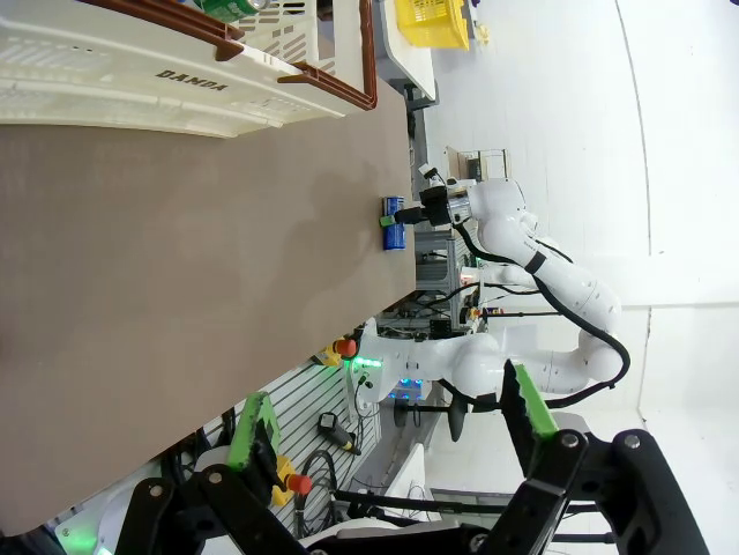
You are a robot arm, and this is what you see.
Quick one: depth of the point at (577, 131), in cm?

379.2 cm or so.

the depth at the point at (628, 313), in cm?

Close to 391.4 cm.

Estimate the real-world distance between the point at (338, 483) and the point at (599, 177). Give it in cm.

Looks like 402.9 cm.

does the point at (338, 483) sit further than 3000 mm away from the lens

no

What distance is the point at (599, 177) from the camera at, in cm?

Somewhere near 379.9 cm.

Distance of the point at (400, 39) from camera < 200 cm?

yes

